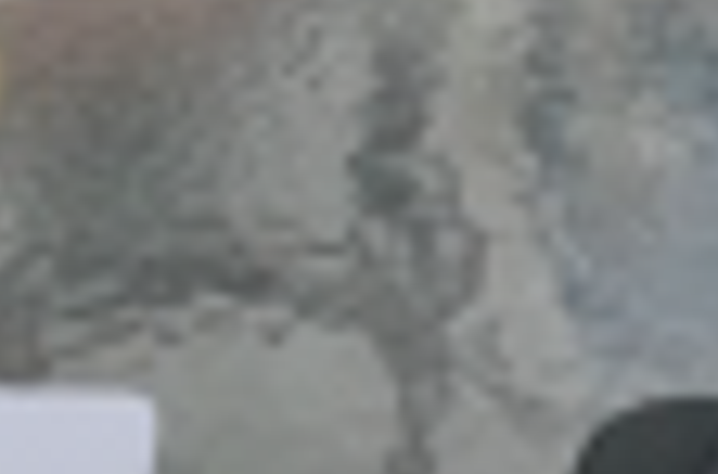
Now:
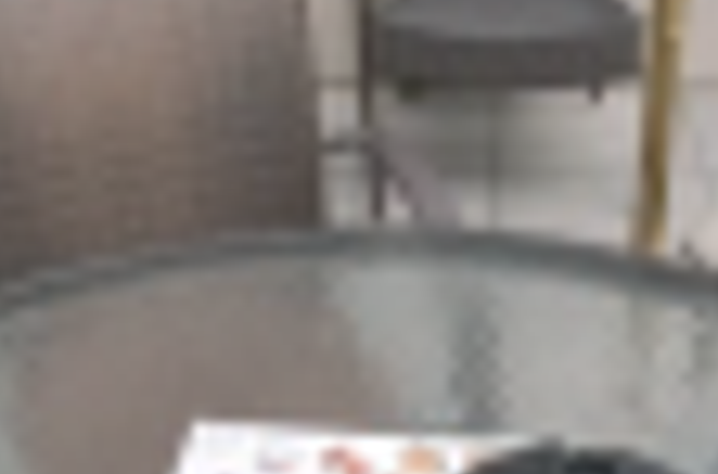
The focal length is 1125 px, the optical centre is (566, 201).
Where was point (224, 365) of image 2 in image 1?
out of view
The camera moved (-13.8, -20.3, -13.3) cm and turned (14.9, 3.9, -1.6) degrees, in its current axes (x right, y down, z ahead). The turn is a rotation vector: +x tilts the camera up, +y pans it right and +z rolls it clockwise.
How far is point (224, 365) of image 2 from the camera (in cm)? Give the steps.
Match in image 1: out of view, so can't triangulate
Depth by eye: about 69.6 cm
